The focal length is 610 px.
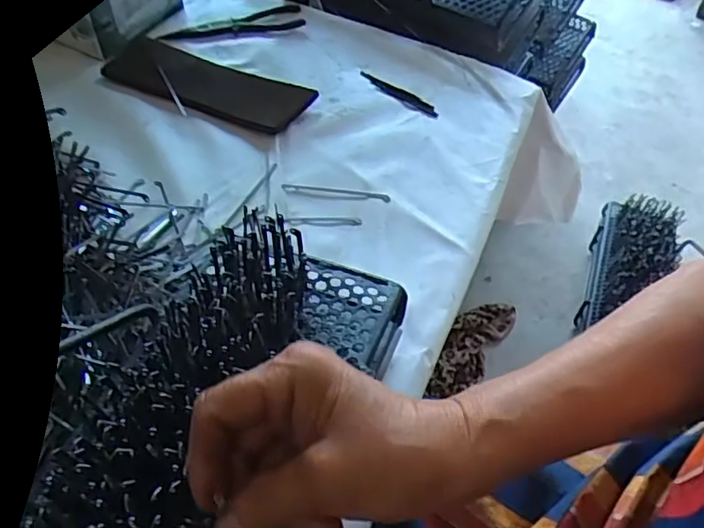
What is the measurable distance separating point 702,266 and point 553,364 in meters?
0.10

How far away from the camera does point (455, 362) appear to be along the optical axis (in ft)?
3.57

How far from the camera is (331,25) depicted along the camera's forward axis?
2.762 ft

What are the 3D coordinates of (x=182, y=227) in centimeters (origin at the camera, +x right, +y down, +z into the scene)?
(-16.6, -3.5, 59.6)

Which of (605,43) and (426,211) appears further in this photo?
(605,43)

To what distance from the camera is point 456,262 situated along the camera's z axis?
0.56 meters

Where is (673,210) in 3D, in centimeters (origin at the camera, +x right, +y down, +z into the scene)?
(68.1, -11.3, 128.4)

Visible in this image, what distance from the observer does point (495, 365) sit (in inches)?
44.08

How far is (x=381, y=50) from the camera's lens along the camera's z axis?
80.3 cm

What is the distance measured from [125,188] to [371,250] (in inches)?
10.27

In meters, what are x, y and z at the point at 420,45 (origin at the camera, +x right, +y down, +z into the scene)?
(0.093, -0.299, 0.830)

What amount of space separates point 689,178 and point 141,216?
4.709 feet

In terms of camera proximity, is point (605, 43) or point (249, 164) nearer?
point (249, 164)

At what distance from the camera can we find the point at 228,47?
79.7 cm

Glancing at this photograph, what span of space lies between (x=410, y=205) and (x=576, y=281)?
78.0cm

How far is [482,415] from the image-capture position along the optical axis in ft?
0.84

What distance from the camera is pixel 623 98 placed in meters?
1.83

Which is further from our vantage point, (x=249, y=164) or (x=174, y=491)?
(x=249, y=164)

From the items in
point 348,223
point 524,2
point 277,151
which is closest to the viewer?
point 348,223

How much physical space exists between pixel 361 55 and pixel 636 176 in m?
1.04

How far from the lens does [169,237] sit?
1.862 feet

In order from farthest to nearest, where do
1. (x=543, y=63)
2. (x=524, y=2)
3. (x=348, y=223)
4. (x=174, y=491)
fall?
1. (x=543, y=63)
2. (x=524, y=2)
3. (x=348, y=223)
4. (x=174, y=491)

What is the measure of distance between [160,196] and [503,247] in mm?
890
